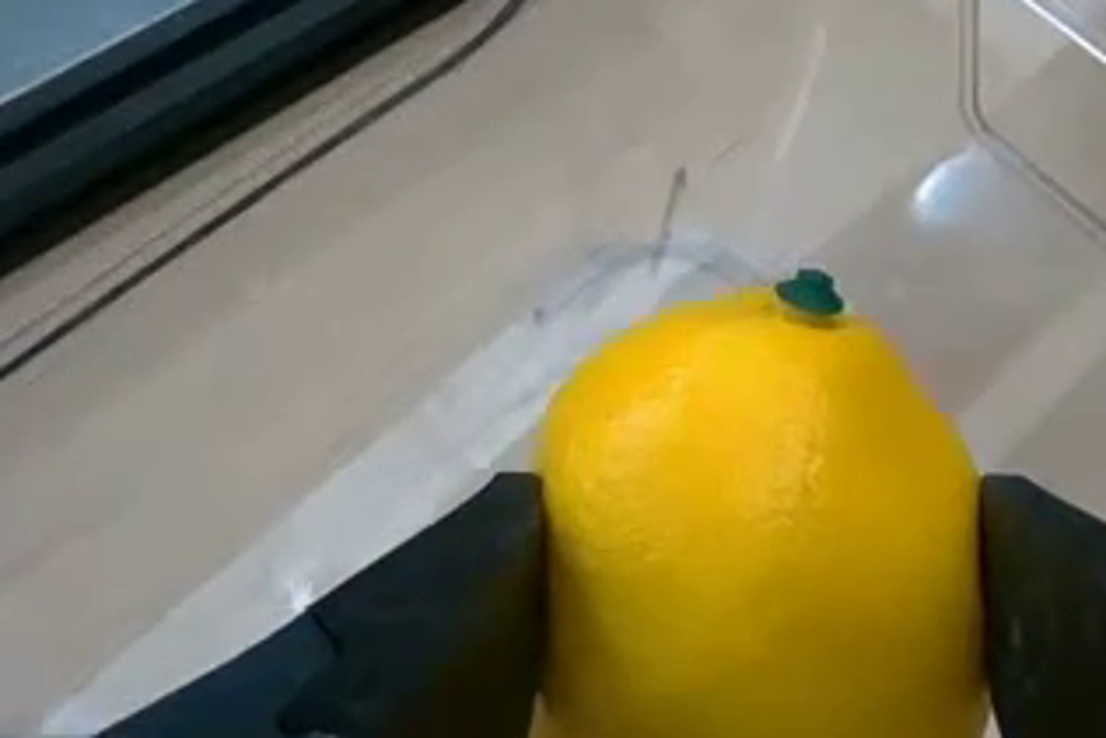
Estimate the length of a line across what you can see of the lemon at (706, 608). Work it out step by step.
Physical span ≈ 3.7 cm
Edges: (551, 608), (978, 608)
Apparent span = 978 - 551 = 427 px
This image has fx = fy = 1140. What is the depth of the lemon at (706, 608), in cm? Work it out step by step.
Depth = focal length × physical span / apparent span = 1140 × 3.7 / 427 = 9.9 cm
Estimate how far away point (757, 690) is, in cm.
9.1
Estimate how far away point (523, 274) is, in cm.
24.5
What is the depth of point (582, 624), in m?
0.10
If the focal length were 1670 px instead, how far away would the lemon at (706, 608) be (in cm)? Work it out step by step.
Depth = focal length × physical span / apparent span = 1670 × 3.7 / 427 = 14.5 cm
